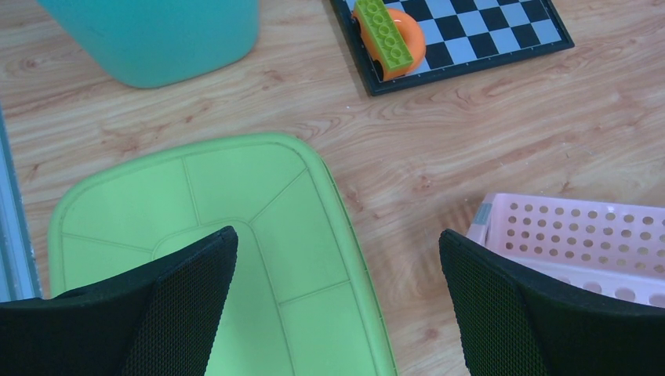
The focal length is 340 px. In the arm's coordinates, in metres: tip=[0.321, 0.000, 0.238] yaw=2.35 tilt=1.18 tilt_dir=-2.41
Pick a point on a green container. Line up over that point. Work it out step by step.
Green container: pixel (245, 182)
Going straight down, the gripper lands at: (316, 263)
Error right in the image ≈ -0.065 m
Error up in the image ≈ 0.068 m
Image right, in the arm's axes = (cos(yaw), sin(yaw)) = (cos(2.35), sin(2.35)) = (-0.703, 0.711)
Image up, in the arm's axes = (-sin(yaw), cos(yaw)) = (-0.711, -0.703)
Move = error right × image right + error up × image up = -0.065 × (-0.703, 0.711) + 0.068 × (-0.711, -0.703) = (-0.003, -0.094) m
Goal = tip + move = (0.321, 0.000) + (-0.003, -0.094) = (0.318, -0.094) m
Distance to move = √((-0.003)² + (-0.094)²) = 0.094 m
Lined up before the move (within 0.02 m)? 0.094 ≥ 0.02, so no
